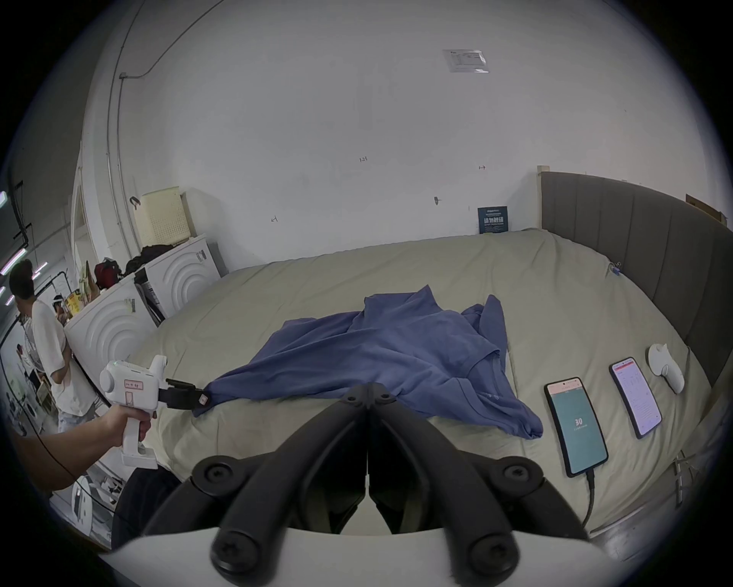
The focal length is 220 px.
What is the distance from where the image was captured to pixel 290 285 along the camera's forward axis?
0.848 m

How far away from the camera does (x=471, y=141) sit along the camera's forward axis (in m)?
0.832

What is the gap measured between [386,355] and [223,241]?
5.317 ft

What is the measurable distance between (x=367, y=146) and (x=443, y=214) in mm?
538

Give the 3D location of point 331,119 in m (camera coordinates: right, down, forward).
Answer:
(-0.187, -0.923, 0.901)

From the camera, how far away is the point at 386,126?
88.3 centimetres

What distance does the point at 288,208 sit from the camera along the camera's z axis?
119.5cm

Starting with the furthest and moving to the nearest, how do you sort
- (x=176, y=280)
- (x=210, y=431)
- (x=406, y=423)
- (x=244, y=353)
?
(x=176, y=280), (x=244, y=353), (x=210, y=431), (x=406, y=423)

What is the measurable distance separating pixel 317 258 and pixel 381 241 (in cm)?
37.1

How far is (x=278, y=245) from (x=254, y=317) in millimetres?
802

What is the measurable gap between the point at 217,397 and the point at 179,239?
154.9 centimetres

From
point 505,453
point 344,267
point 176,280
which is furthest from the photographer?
point 176,280

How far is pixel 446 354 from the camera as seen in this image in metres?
0.355

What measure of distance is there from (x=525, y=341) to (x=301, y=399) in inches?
17.25

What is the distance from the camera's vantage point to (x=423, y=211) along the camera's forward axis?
107.1 centimetres

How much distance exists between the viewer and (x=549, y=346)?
308 millimetres

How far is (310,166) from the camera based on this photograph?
105.0 cm

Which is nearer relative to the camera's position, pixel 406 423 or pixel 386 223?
pixel 406 423

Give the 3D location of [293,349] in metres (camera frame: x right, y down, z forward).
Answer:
(-0.149, 0.113, 0.414)

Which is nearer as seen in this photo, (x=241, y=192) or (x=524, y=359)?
(x=524, y=359)

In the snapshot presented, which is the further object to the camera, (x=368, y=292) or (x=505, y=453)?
(x=368, y=292)

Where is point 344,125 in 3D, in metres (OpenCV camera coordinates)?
(-0.118, -0.882, 0.909)

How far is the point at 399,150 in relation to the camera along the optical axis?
3.076 ft
